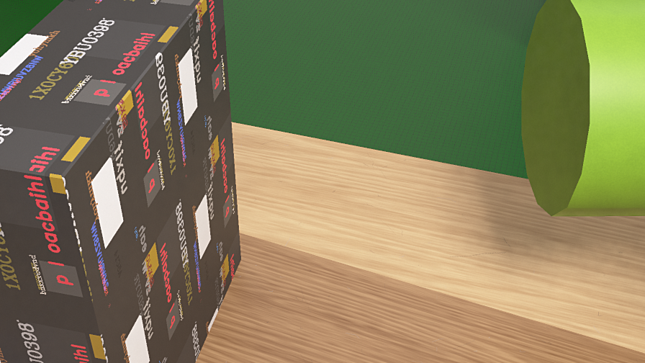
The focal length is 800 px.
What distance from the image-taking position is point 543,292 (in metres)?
0.49

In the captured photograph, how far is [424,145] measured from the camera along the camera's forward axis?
1936 mm

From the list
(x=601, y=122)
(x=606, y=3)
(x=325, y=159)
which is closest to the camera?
(x=601, y=122)

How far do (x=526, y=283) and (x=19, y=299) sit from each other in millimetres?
311

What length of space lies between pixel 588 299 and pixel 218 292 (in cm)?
22.5

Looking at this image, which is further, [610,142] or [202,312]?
[202,312]

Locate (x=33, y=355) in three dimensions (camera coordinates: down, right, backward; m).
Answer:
(0.073, -0.121, -0.335)

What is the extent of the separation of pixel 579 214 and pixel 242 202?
247 mm

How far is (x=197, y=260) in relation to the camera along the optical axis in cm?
42.4

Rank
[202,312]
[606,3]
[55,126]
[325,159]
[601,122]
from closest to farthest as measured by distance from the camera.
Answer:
[55,126]
[601,122]
[606,3]
[202,312]
[325,159]

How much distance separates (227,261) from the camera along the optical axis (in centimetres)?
48.1

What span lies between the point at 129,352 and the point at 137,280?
0.106 feet

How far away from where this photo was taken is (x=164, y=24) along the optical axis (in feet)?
1.16

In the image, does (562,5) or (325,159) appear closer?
(562,5)

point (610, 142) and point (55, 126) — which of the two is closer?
point (55, 126)

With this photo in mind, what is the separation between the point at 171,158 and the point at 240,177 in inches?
8.62

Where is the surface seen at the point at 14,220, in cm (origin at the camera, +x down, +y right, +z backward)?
(1.4, -11.0, -28.6)

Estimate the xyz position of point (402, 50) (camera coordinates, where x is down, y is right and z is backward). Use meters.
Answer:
(-0.378, 0.229, -2.306)

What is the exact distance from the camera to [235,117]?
2022mm

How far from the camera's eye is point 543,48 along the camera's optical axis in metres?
0.41

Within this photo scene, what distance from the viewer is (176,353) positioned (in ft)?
1.35

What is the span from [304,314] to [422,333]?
70mm

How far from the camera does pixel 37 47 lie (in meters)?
0.34
